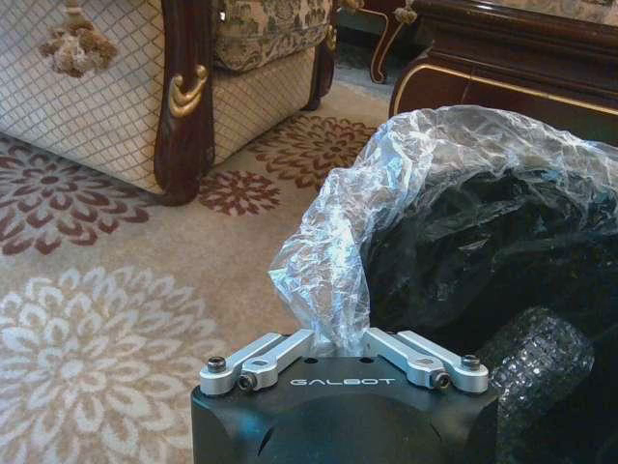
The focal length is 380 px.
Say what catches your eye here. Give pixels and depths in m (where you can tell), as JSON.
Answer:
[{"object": "carpet", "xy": [106, 319], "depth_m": 0.649}, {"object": "trash bin", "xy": [483, 260]}]

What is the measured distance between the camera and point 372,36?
256.6 cm

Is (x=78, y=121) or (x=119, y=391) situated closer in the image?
(x=119, y=391)

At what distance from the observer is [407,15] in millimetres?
1708

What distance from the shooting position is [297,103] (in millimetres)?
1371

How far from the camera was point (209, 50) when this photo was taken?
31.14 inches

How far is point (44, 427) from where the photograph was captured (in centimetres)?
50.5

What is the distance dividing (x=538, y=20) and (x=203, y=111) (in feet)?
2.117

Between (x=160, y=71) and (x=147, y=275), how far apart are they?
395 millimetres

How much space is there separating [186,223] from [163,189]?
0.091 m

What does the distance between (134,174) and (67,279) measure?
25.5cm

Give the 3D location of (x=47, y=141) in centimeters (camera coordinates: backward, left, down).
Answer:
(-87.7, 62.1, -22.7)

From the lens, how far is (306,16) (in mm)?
1025

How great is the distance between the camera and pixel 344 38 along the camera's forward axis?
263.5 centimetres

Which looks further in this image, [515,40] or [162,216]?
[162,216]

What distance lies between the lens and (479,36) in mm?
587

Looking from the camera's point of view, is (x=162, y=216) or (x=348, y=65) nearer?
(x=162, y=216)

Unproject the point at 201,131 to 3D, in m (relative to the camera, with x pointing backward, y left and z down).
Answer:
(-0.875, 0.260, -0.246)
